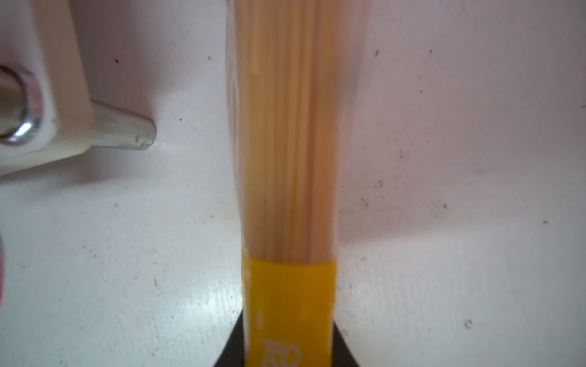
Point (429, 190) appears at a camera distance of 12.8 cm.
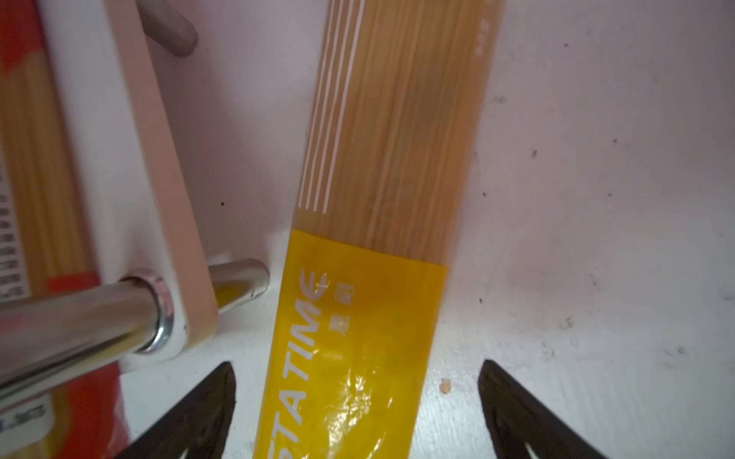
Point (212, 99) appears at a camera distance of 16.8 cm.
